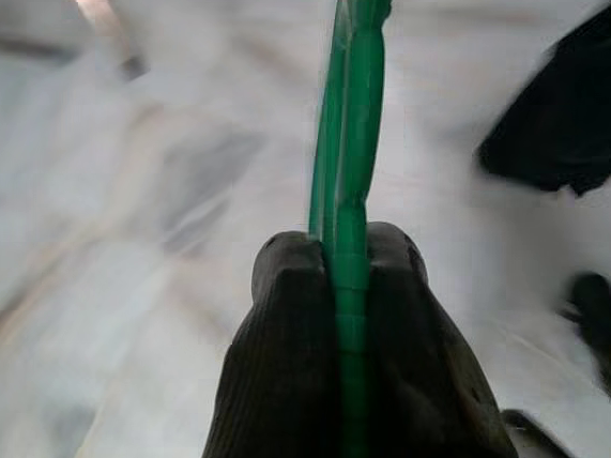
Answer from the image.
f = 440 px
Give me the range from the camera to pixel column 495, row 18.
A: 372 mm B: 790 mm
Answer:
B
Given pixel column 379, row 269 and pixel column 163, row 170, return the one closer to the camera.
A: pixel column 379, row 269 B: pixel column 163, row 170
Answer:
A
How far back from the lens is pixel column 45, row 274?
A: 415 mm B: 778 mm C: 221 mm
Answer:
B
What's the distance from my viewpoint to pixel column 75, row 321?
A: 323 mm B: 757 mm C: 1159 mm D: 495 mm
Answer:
B
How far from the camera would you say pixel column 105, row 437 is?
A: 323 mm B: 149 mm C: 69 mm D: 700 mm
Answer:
D
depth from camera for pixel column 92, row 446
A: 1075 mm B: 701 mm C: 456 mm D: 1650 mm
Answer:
B
